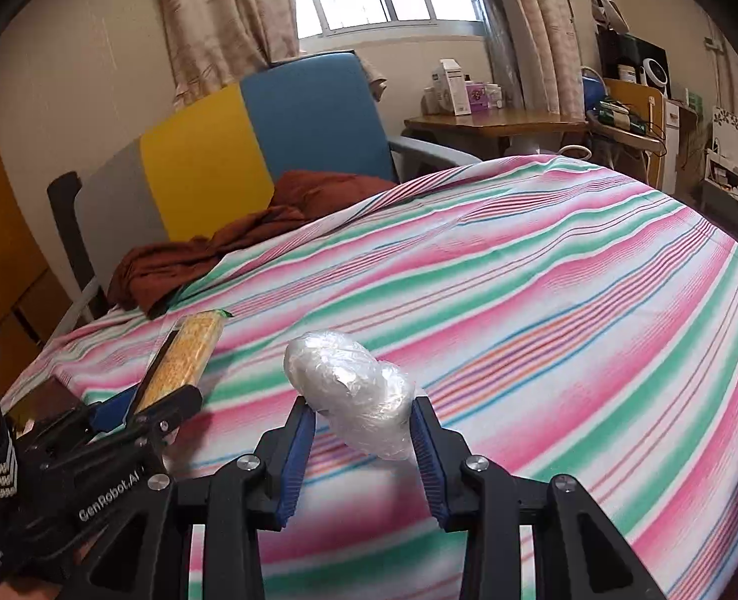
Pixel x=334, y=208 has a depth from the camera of 537 mm.
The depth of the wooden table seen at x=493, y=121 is 758 mm.
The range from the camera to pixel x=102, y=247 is 761 mm.
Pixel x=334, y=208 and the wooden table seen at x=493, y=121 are 618 mm apart.
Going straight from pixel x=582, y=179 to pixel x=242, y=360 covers 515 mm.
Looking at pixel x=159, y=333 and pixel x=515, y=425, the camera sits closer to pixel x=515, y=425.
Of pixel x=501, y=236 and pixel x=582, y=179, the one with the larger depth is pixel x=582, y=179.
